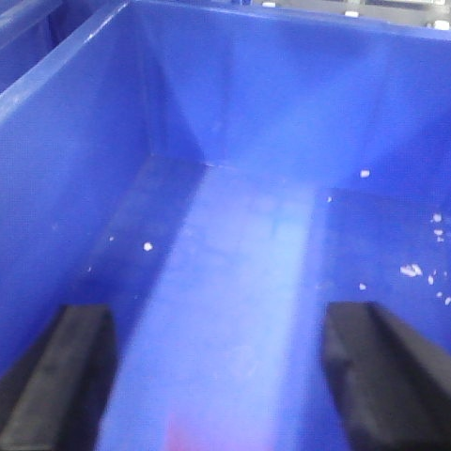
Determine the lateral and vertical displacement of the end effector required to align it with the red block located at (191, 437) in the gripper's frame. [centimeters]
left by 1.1 and down by 17.8
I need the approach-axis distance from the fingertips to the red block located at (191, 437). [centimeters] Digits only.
13.1
